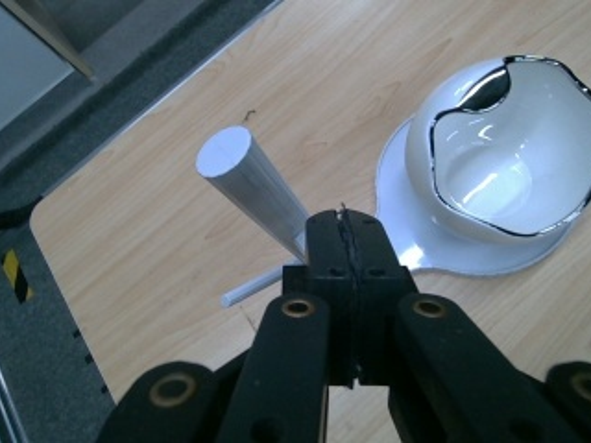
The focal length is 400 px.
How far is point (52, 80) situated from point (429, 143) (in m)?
1.306

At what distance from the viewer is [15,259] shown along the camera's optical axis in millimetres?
1127

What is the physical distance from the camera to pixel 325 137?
40.3 cm

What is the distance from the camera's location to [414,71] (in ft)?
1.322

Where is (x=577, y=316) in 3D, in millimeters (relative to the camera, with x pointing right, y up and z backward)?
(218, -74, -306)

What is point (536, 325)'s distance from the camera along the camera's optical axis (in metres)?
0.310

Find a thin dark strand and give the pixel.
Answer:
(342,213)

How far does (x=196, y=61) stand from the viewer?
120.6 centimetres

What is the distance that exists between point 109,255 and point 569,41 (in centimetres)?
50.1

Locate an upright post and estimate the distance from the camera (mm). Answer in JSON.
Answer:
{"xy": [250, 187], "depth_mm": 127}

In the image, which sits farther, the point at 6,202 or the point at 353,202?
the point at 6,202

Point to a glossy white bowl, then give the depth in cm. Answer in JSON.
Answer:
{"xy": [508, 155], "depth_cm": 34.0}

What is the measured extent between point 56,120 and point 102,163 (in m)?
0.966

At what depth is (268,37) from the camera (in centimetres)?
45.8

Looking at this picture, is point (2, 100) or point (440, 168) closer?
point (440, 168)

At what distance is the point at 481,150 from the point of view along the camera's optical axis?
1.129 ft

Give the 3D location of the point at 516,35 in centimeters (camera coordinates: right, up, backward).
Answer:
(21.8, 18.3, -39.0)

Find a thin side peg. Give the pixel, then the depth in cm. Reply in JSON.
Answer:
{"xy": [250, 288], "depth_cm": 20.8}

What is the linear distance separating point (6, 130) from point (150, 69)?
1.559 feet

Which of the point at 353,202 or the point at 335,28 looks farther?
the point at 335,28

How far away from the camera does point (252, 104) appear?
0.435 m
